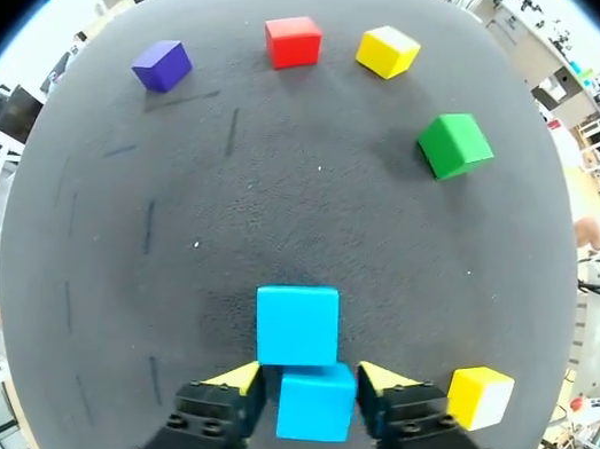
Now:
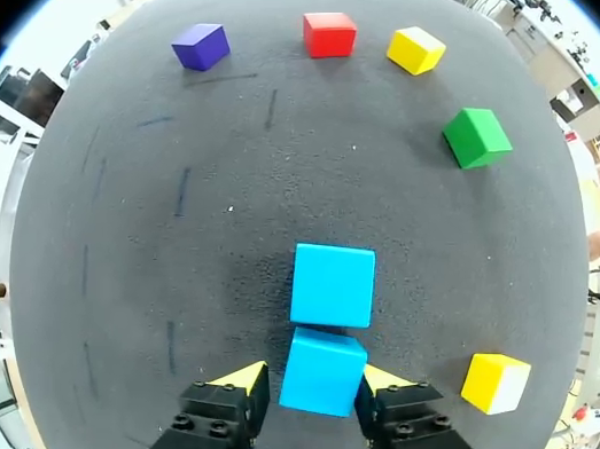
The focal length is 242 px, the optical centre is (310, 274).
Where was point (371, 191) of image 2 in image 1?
[339, 215]
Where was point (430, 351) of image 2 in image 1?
[408, 372]
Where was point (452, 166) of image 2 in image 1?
[428, 178]
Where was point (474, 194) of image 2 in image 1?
[452, 206]
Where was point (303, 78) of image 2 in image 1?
[266, 93]
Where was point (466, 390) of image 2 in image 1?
[448, 405]
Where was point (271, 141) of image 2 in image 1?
[233, 167]
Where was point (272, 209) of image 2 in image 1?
[237, 242]
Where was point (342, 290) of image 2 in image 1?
[306, 332]
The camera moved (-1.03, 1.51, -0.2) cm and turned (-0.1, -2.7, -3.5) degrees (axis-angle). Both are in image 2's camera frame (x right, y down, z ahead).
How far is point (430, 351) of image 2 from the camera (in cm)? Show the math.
Match in image 1: (408, 372)
Lens distortion: too large to triangulate
Depth ≈ 11.8 cm
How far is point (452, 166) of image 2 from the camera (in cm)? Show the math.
Match in image 1: (428, 178)
Lens distortion: too large to triangulate
Depth ≈ 12.3 cm
